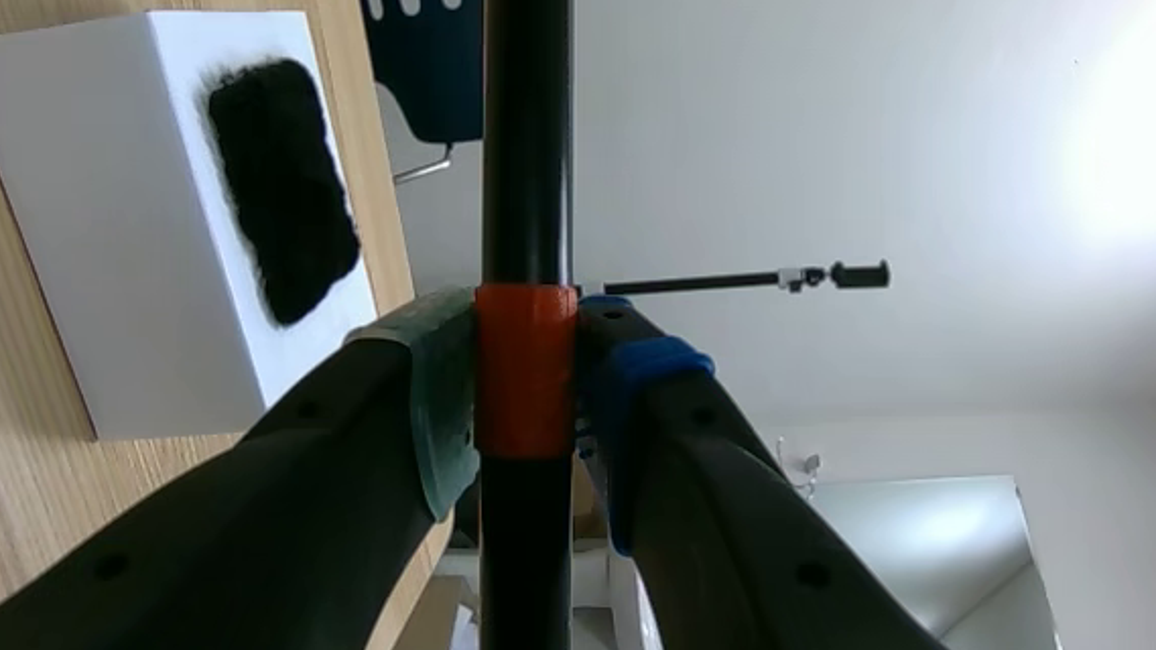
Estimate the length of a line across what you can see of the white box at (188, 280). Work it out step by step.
Actual size ≈ 15.1 cm
Opposite edges: (125, 16), (224, 431)
Apparent size = √((224 − 125)² + (431 − 16)²) = 427 px
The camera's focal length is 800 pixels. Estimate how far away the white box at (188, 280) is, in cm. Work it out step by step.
Distance from the camera = focal length × actual size / apparent size = 800 × 15.1 / 427 = 28.3 cm
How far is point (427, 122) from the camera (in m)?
1.044
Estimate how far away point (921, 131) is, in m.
1.720
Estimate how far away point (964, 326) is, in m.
2.254
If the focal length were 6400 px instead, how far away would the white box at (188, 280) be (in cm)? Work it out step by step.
Distance from the camera = focal length × actual size / apparent size = 6400 × 15.1 / 427 = 226.3 cm
